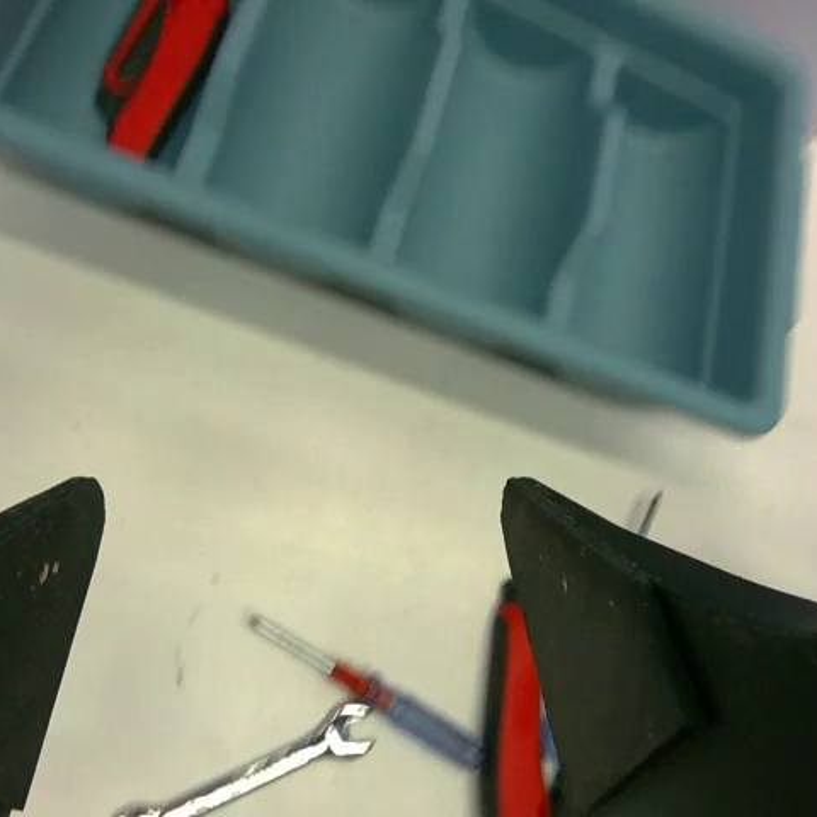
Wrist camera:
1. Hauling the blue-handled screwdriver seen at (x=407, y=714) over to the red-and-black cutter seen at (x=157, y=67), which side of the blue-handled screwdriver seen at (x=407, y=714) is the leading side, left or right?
left
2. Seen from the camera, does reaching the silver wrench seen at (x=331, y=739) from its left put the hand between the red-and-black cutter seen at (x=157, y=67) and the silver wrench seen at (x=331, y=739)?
yes
